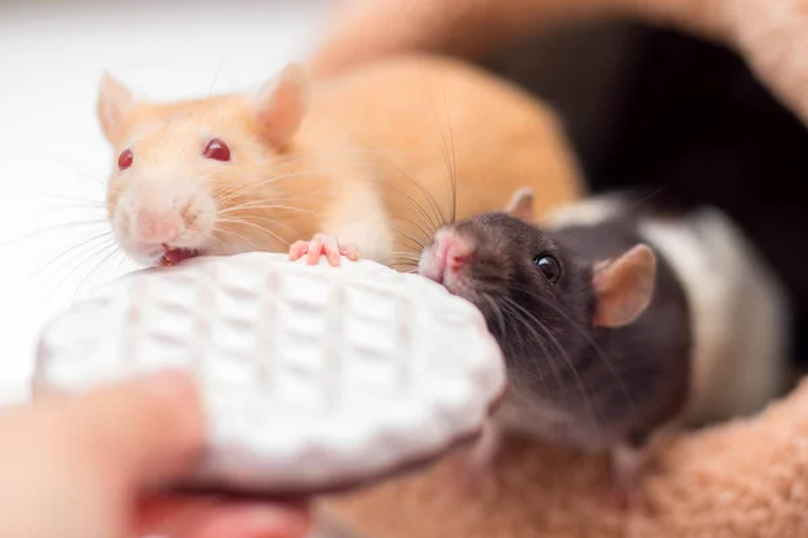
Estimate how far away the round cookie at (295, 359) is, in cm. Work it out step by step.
Endpoints: (35, 353), (500, 392)
Physical span ≈ 6.8 cm
Span in pixels = √((500 - 35)² + (392 - 353)²) = 467 px
Focal length ≈ 1290 px
Depth = focal length · physical span / span in pixels = 1290 · 6.8 / 467 = 18.8 cm
